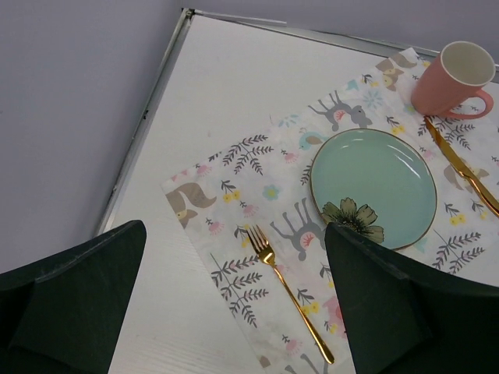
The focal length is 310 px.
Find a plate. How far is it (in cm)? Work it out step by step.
Pixel: (376, 183)
Endpoints: (315, 159), (435, 211)
Size in pixels = √((435 - 315)² + (211 - 159)²) = 131 px
True size ≈ 19.6 cm
Distance = focal length · true size / size in pixels = 310 · 19.6 / 131 = 46.4 cm
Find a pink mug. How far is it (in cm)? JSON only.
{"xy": [463, 68], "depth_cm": 47.3}
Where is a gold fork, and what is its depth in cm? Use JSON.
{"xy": [260, 243], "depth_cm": 44.8}
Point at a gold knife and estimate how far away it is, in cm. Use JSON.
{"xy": [463, 171], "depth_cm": 49.7}
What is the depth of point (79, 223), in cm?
44.1
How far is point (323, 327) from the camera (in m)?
0.417
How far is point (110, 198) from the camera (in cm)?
48.5
